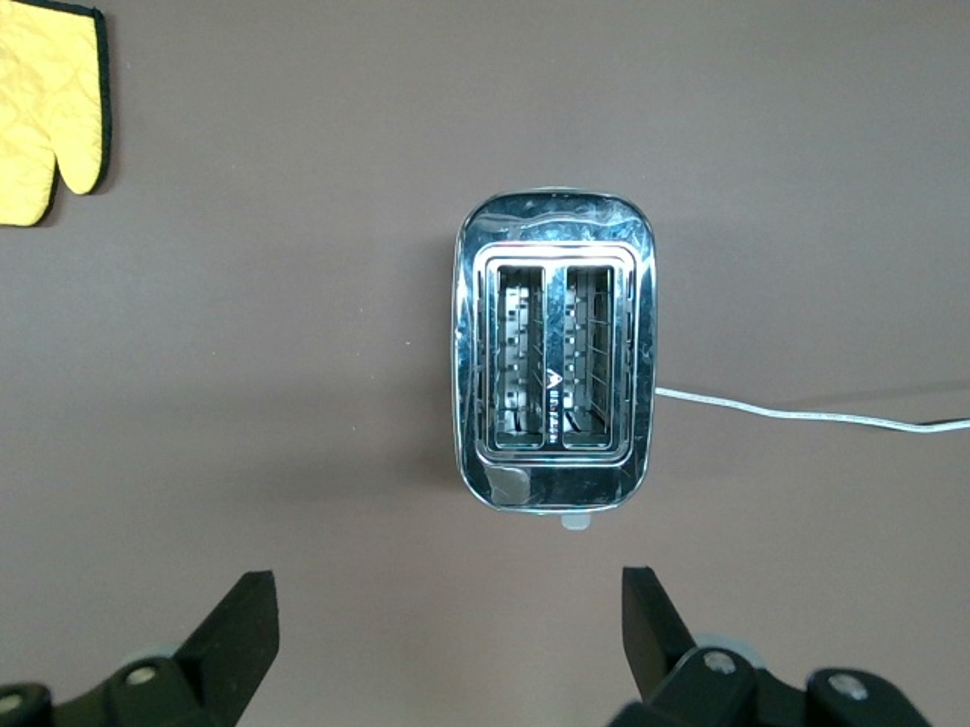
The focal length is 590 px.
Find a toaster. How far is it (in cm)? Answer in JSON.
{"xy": [553, 364], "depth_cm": 44.2}
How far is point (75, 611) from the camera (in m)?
0.66
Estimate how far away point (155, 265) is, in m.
0.62
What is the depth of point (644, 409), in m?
0.45
